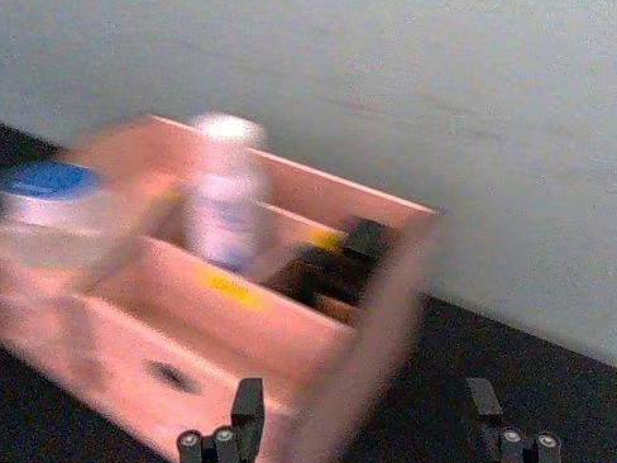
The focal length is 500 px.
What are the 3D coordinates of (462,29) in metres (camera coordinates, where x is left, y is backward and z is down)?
(-0.120, -0.382, -0.158)

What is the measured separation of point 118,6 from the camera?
55.4 centimetres

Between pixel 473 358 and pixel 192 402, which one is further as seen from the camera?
pixel 473 358

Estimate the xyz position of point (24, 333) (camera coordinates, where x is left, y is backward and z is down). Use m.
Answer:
(0.214, -0.388, 0.077)

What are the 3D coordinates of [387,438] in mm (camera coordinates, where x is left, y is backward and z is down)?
(-56, -344, 145)

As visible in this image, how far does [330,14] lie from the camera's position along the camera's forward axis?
1.417ft

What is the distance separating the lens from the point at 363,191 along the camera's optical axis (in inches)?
14.54

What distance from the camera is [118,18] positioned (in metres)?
0.561

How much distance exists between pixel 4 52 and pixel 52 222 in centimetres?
49.8

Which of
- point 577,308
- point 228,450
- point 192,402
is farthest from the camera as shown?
point 577,308

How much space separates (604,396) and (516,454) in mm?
329

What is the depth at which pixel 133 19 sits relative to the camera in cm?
55.1

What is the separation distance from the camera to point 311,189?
39.5 centimetres

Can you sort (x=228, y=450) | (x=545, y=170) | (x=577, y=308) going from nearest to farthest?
(x=228, y=450) → (x=545, y=170) → (x=577, y=308)

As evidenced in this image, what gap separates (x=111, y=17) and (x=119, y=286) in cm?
36.5

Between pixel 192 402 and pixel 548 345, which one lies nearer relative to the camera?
pixel 192 402

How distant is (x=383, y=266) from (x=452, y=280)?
0.715 feet

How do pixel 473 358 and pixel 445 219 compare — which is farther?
pixel 445 219

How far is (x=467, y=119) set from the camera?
1.341 feet

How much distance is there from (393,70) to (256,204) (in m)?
0.189

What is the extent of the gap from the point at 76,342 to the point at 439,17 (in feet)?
1.163

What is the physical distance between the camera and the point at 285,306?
0.299 m

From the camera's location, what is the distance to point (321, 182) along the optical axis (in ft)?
1.269
